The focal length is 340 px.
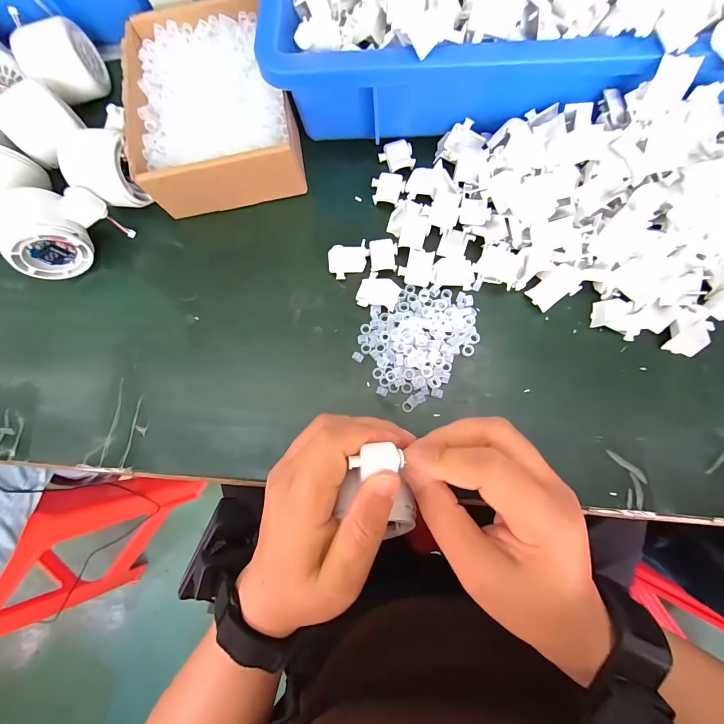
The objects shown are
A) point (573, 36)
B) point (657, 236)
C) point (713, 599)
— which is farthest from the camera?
point (713, 599)

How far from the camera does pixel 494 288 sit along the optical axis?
0.902 feet

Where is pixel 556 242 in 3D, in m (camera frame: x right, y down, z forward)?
(0.146, -0.090, 0.253)

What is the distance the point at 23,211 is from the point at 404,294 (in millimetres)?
311

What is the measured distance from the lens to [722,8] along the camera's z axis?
8.18 inches

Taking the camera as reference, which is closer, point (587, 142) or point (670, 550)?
point (587, 142)

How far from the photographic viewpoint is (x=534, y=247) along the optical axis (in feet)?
0.85

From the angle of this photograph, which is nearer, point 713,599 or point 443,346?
point 443,346

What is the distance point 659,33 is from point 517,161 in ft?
0.31

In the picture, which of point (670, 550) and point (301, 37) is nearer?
point (301, 37)

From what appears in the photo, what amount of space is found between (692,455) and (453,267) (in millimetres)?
221

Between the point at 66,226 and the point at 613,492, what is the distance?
467mm

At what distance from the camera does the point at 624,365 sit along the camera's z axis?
0.26m

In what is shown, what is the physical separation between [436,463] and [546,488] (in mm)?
51

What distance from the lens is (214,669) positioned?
231mm

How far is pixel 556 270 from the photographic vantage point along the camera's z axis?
254 mm

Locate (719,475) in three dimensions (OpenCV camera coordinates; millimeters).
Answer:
(253, 81, 238)

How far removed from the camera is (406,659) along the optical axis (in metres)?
0.29

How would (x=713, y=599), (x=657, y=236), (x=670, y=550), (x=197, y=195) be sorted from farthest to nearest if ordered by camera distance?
(x=670, y=550) > (x=713, y=599) > (x=197, y=195) > (x=657, y=236)

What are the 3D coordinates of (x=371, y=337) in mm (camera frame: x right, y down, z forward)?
(8, -20, 273)

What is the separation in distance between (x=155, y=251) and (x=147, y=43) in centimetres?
18.0

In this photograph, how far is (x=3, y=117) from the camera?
0.29 meters

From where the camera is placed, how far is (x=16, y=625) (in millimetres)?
622
